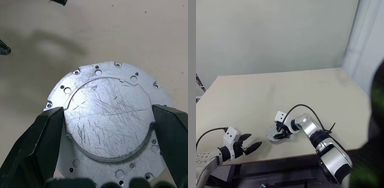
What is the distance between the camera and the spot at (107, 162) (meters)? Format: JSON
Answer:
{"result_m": 0.088}
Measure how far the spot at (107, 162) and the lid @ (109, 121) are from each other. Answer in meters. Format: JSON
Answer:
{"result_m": 0.024}
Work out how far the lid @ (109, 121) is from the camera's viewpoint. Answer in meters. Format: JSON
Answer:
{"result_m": 0.096}
